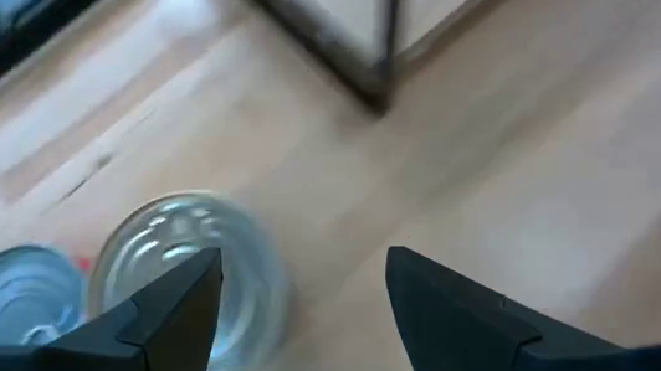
Tell me whether the jaws would still fall short of the silver-lidded can @ (16,304) once pushed 13 centimetres along their axis. No
Would you need to slide right to line up with the silver-lidded can @ (16,304)? No
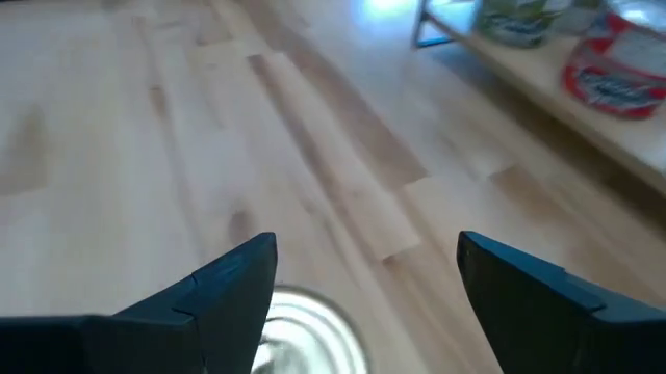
Tell me whether the jaws would still fall short of the tuna can @ (514,22) once pushed 10 centimetres along their axis. Yes
Would you need to slide right to line up with the tuna can @ (514,22)? Yes
